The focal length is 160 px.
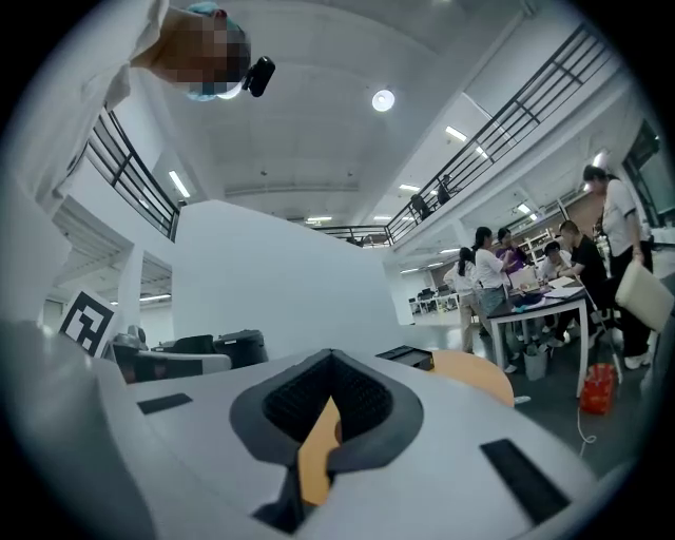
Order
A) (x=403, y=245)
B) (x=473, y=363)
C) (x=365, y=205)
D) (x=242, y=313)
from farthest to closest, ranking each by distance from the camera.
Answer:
(x=365, y=205)
(x=403, y=245)
(x=242, y=313)
(x=473, y=363)

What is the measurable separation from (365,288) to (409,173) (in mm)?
5244

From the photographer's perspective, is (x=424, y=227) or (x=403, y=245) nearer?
(x=424, y=227)

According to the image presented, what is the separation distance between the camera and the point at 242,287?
7.128 ft

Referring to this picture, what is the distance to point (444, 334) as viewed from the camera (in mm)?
3092

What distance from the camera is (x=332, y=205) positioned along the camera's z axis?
6.825 m

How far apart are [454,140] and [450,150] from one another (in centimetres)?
41.6

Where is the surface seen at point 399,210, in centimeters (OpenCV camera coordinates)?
(320.5, -301.2, 749.7)

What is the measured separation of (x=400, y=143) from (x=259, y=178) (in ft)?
15.214

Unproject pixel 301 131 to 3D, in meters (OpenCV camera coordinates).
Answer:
(-0.976, -3.881, 3.582)

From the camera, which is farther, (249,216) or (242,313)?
(249,216)

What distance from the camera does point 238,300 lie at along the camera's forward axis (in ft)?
6.891

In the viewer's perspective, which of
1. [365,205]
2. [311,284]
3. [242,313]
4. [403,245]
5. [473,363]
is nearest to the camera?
[473,363]

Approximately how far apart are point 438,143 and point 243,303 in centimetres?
696.6

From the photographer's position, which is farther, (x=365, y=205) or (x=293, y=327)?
(x=365, y=205)

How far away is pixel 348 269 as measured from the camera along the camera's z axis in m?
2.863

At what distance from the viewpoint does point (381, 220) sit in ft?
25.912

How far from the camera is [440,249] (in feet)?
17.096

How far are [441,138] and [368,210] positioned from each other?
379.1 centimetres

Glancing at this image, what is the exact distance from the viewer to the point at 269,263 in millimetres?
2429

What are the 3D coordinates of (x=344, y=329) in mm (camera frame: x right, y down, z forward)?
(134, 966, 2471)

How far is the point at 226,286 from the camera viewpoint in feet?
6.863

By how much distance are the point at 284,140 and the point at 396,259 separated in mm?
5116
